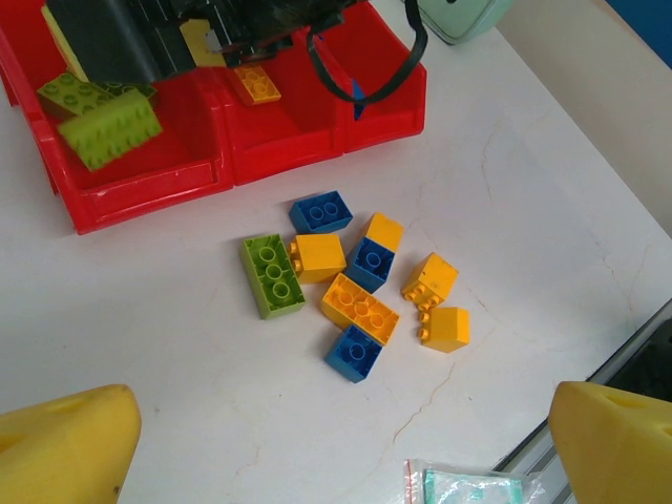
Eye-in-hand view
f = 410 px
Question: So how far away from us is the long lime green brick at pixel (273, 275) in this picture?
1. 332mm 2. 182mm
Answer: 1

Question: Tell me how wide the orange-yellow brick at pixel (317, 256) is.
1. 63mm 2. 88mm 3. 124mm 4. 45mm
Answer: 4

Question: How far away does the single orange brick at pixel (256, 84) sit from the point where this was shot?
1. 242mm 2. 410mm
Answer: 2

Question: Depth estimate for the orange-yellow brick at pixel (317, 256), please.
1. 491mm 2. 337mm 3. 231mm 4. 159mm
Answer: 2

